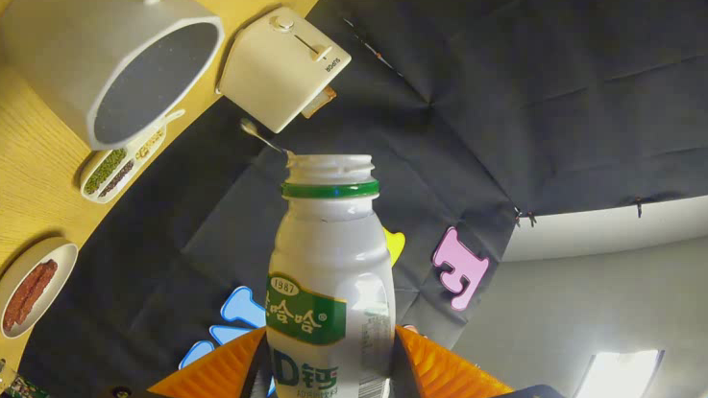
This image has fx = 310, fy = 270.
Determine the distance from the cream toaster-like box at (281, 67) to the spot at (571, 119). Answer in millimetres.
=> Around 969 mm
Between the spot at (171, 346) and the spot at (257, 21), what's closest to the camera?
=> The spot at (257, 21)
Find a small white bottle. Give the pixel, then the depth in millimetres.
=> (329, 298), 102 mm
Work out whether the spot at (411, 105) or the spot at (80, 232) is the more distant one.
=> The spot at (411, 105)
